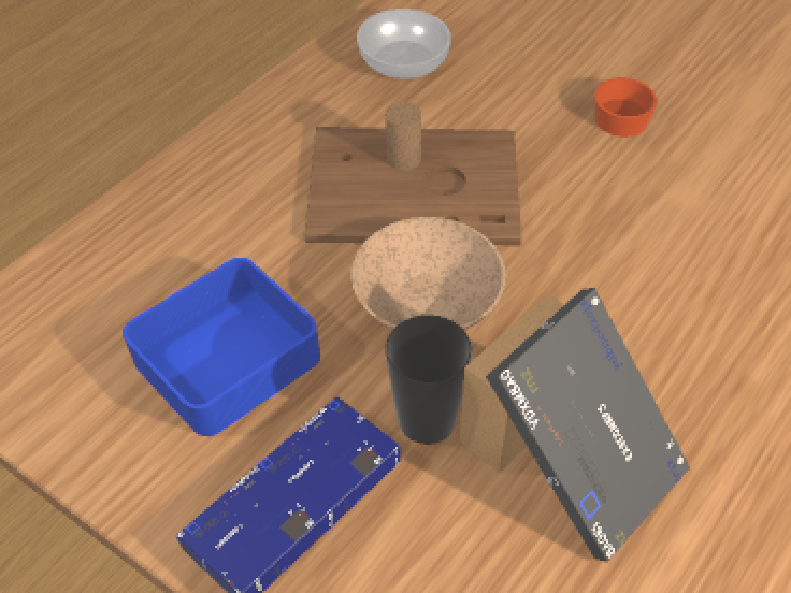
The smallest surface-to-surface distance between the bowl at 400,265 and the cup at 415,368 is 2.8 centimeters.
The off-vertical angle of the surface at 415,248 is 46°.
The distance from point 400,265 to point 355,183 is 10.9 centimeters.
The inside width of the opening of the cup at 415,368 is 5.7 centimeters.
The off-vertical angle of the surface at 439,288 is 89°.
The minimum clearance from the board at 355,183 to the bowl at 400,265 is 1.9 centimeters.
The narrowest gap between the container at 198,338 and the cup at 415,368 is 7.6 centimeters.
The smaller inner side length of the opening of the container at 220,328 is 9.9 centimeters.
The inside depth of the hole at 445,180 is 0.7 centimeters.
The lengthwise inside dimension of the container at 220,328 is 11.3 centimeters.
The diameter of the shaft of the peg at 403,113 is 3.2 centimeters.
